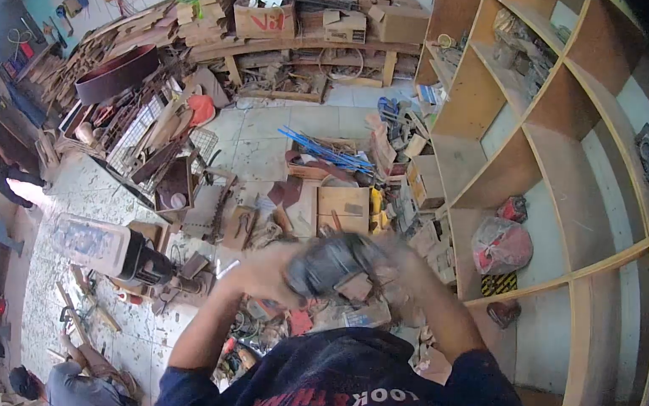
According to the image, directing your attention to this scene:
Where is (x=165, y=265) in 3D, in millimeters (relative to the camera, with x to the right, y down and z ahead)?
(-577, 220, 793)

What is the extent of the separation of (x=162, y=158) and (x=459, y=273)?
130.8 centimetres

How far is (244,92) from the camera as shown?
81.72 inches

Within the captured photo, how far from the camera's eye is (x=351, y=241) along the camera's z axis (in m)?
0.31

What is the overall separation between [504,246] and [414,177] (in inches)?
21.85

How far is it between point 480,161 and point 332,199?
0.87 meters

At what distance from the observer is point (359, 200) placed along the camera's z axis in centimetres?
150.6

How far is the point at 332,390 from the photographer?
267 mm

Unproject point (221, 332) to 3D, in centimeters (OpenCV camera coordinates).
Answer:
(-15.6, 19.9, 34.0)

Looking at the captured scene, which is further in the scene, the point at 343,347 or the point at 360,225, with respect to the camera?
the point at 360,225

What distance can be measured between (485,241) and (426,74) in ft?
2.90

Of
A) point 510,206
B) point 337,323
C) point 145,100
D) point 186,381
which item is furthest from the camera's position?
point 337,323

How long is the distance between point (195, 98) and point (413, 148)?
1111mm

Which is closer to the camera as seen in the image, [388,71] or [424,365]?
[424,365]

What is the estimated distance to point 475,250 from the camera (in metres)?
0.84

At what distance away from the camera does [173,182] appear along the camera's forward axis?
1.12 meters

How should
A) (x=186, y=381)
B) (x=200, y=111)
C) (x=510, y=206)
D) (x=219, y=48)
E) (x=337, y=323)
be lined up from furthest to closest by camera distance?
(x=219, y=48) → (x=337, y=323) → (x=200, y=111) → (x=510, y=206) → (x=186, y=381)

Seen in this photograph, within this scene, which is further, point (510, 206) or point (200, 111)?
point (200, 111)

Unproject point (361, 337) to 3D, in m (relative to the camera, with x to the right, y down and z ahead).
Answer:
(0.079, 0.263, 0.460)

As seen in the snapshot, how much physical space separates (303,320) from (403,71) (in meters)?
2.29

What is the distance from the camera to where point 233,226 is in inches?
59.24

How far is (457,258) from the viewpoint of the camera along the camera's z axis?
89.3cm

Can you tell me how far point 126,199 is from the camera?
1.67 metres
